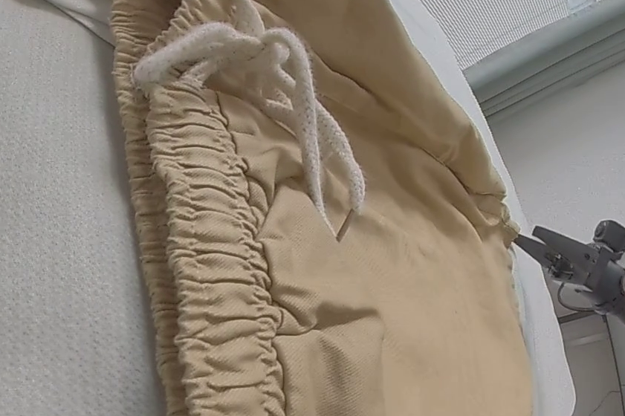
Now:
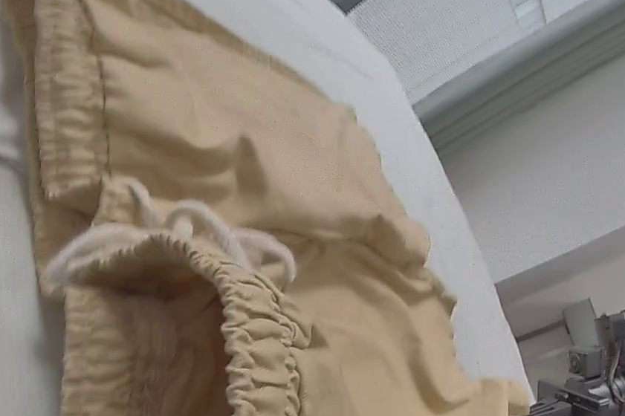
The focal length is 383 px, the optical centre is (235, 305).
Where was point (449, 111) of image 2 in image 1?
[496, 82]
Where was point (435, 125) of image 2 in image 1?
[483, 94]
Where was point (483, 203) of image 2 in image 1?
[525, 178]
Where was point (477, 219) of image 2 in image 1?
[518, 194]
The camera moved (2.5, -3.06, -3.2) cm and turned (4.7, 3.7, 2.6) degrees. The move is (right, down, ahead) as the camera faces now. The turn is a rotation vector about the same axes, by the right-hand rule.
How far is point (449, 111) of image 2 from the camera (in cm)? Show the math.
Match in image 1: (496, 82)
Lens distortion: too large to triangulate
Depth by eye ≈ 158.4 cm
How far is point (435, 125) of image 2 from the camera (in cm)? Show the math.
Match in image 1: (483, 94)
Lens distortion: too large to triangulate
Depth by eye ≈ 166.9 cm
